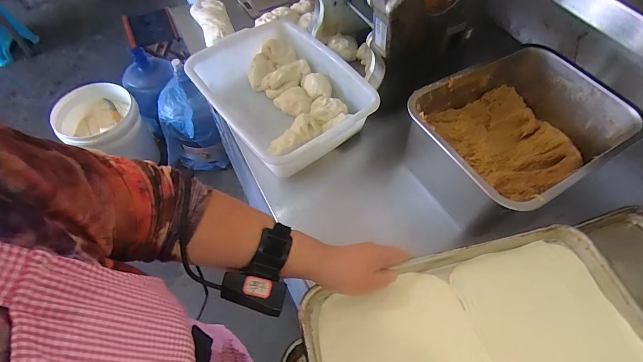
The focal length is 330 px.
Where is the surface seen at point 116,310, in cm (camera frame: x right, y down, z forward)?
(-14.0, 8.9, 22.9)

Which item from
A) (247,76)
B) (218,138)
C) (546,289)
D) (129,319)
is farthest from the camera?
(218,138)

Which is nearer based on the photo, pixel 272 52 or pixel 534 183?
pixel 534 183

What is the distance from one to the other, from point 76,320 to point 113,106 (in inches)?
56.19

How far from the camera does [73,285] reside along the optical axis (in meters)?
0.21

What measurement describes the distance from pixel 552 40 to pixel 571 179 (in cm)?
58.9

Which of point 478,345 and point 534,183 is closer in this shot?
point 478,345

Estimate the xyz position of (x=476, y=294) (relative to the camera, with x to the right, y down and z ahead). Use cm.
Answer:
(20.1, 14.8, 43.3)

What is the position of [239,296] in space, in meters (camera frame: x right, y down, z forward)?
(-0.089, 0.124, 0.359)

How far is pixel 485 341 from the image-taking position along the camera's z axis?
1.333 feet

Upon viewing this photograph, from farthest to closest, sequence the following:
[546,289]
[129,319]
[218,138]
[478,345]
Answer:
[218,138] > [546,289] > [478,345] > [129,319]

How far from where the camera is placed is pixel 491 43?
0.79 m

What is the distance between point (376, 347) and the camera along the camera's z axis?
0.40 metres

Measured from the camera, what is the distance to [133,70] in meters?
1.36

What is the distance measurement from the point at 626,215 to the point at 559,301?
209 millimetres

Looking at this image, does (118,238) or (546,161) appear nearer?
(118,238)

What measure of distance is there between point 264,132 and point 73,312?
0.56 metres

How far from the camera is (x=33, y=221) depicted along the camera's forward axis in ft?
0.66

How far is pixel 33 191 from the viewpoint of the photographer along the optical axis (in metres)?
0.22

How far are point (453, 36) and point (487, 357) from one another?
579mm

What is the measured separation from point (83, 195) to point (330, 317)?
0.984 ft

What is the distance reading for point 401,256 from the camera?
1.423 ft

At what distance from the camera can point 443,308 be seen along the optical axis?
422mm
